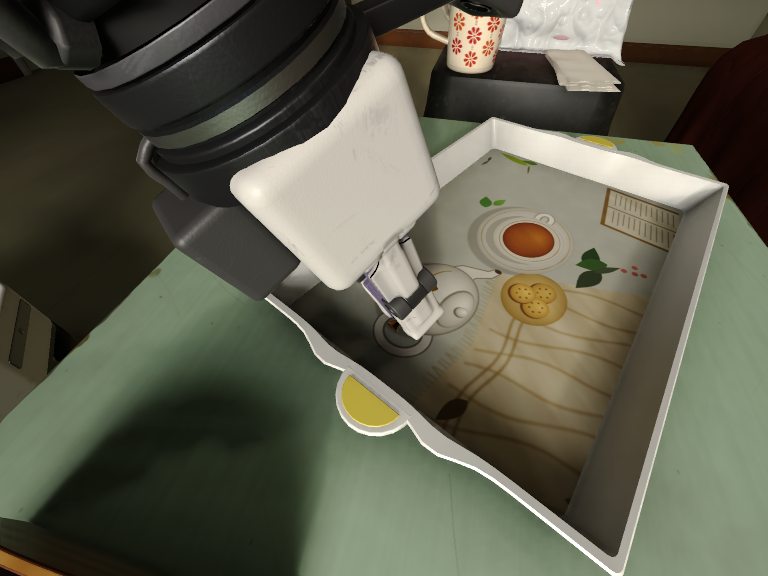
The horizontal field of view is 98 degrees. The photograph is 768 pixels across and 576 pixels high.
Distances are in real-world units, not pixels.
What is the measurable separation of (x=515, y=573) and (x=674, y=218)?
0.330 m

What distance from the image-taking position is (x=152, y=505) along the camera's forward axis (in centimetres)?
16.5

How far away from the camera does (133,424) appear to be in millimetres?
191

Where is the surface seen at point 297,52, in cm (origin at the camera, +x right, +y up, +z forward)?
(-1.8, 4.8, 6.8)

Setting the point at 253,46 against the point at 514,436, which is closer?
the point at 253,46

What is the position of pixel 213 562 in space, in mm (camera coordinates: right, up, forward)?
(-77, -124, 151)

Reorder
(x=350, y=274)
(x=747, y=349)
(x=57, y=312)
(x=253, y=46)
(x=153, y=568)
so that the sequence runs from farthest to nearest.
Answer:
1. (x=57, y=312)
2. (x=747, y=349)
3. (x=153, y=568)
4. (x=350, y=274)
5. (x=253, y=46)

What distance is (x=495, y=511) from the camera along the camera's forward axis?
6.43 inches

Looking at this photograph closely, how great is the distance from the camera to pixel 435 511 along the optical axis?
163mm

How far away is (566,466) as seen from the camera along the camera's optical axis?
0.570 feet

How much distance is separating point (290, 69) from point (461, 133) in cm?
42.0

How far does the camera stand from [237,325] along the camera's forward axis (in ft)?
0.777

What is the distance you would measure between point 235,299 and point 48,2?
21.7 centimetres

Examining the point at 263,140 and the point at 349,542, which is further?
the point at 349,542

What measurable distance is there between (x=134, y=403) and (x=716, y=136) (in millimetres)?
1183

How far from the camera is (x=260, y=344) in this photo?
0.226m

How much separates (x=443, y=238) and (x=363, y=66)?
0.734 ft

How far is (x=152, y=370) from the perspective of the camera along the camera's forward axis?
21.4cm

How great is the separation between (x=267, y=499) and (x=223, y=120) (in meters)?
0.173

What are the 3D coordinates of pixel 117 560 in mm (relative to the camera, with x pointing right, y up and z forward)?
(-114, -116, 142)

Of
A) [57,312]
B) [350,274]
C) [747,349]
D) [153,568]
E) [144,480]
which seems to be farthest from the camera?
[57,312]

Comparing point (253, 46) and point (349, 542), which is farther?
point (349, 542)

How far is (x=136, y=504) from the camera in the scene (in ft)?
0.543
